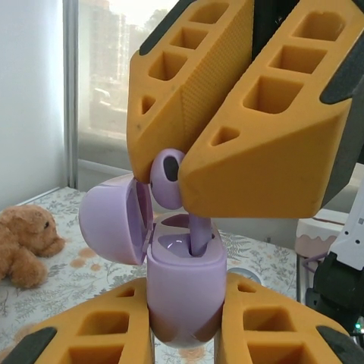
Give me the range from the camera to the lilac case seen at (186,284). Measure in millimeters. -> ~66 mm
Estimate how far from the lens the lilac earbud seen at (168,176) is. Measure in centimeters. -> ~7.2 cm
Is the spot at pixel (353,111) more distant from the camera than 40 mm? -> yes
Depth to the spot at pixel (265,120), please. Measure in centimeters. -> ~6.3 cm
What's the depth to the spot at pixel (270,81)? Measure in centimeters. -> ~6.9 cm
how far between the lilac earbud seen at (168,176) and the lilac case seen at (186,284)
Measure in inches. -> ~1.0 in
